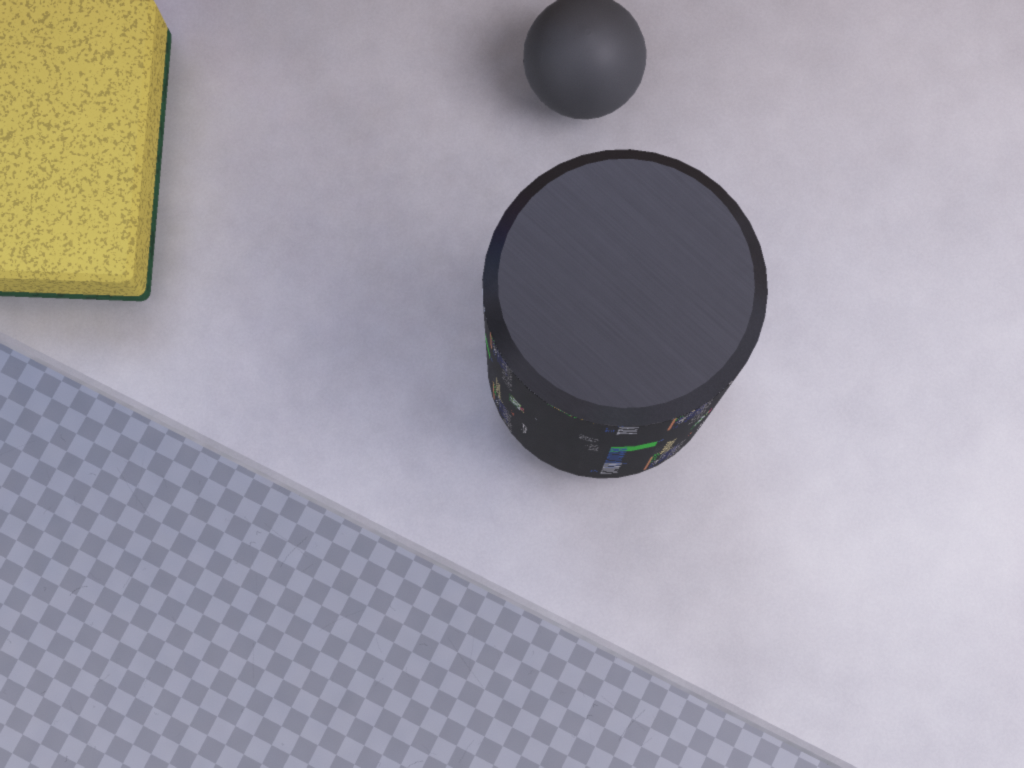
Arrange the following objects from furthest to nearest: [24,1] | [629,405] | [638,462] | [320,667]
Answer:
1. [320,667]
2. [24,1]
3. [638,462]
4. [629,405]

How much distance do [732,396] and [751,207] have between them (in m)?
0.064

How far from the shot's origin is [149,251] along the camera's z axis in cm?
52.2

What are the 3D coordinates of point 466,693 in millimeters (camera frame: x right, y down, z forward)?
(-33, 224, 1167)

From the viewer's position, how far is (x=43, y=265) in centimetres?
49.9

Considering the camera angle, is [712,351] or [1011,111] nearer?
[712,351]

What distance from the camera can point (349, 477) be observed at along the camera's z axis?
51.4 cm

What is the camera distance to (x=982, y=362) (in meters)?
0.521

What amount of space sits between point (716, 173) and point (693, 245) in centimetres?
12.5

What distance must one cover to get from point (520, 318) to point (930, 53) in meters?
0.212

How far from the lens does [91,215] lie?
502 mm

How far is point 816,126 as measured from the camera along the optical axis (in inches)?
21.12

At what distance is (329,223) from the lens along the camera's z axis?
530 mm

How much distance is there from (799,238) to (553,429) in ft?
0.439

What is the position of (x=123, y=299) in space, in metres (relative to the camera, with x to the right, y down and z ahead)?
(-0.126, -0.027, 0.522)

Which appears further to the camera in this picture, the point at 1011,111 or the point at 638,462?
the point at 1011,111

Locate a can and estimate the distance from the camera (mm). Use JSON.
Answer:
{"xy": [618, 309], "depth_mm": 412}

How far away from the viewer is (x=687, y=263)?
0.414 meters
